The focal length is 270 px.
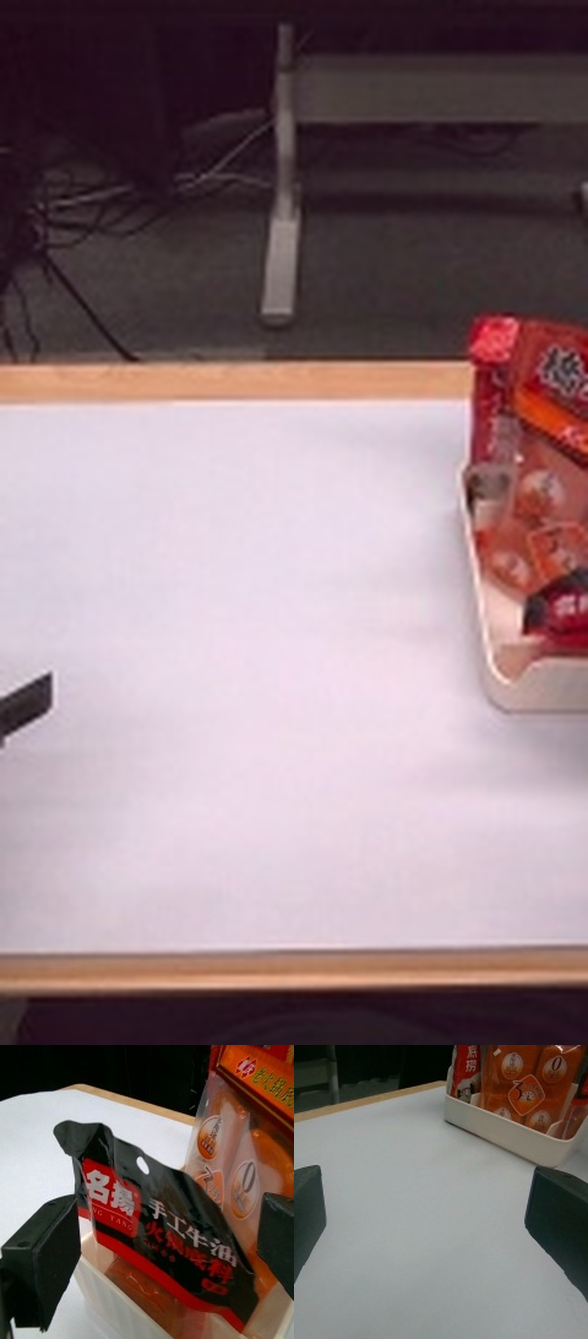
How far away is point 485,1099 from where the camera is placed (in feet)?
1.44

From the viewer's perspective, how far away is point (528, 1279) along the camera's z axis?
25.2cm

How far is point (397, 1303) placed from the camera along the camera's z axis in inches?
8.19

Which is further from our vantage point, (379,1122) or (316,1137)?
(379,1122)

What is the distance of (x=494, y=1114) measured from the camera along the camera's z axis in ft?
1.37

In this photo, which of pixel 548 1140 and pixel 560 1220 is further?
pixel 548 1140

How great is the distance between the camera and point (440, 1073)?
150.2 centimetres

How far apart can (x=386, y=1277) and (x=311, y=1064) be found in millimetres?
1816

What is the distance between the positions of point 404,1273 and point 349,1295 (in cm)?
5.0

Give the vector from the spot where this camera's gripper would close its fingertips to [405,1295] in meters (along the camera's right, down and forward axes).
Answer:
(-0.021, 0.089, 0.108)

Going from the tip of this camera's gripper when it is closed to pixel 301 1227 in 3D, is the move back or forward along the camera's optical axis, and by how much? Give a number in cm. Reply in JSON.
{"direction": "back", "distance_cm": 2.9}

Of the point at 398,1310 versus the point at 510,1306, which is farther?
the point at 510,1306

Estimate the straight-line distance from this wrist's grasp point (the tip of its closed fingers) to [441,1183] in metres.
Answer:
0.24

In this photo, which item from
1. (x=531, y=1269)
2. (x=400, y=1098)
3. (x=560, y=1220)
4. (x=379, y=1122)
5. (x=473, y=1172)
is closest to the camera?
(x=560, y=1220)

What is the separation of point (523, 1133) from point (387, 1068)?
2.58 metres

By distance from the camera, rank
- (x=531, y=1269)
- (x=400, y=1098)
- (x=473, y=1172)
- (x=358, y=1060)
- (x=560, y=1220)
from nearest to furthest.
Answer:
(x=560, y=1220), (x=531, y=1269), (x=473, y=1172), (x=400, y=1098), (x=358, y=1060)

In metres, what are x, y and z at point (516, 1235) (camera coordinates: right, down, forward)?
(0.079, 0.046, 0.294)

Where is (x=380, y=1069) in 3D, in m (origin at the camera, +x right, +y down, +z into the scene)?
(-0.599, -1.202, 2.566)

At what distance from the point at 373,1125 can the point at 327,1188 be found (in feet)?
0.61

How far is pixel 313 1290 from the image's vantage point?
7.94 inches

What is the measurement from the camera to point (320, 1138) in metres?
0.38

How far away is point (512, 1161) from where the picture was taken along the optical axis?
16.40 inches

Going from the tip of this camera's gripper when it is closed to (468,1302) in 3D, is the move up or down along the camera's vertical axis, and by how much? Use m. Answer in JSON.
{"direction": "down", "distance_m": 0.095}

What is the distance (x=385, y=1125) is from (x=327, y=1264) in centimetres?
29.3

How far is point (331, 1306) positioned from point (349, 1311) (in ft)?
0.05

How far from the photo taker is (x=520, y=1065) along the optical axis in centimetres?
41.8

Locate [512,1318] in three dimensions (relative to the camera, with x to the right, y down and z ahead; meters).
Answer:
(0.056, 0.101, 0.218)
